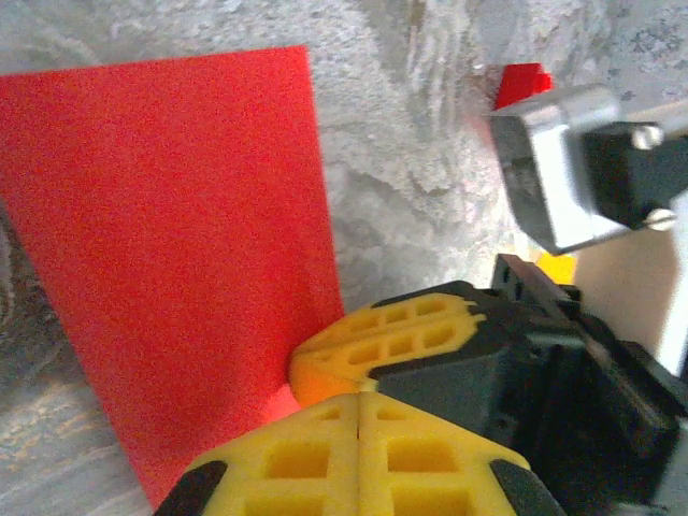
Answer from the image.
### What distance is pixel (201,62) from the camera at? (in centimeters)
9.9 centimeters

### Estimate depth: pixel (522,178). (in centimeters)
12.4 centimeters

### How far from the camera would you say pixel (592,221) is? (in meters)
0.110 meters

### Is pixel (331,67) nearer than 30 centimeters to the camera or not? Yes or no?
Yes

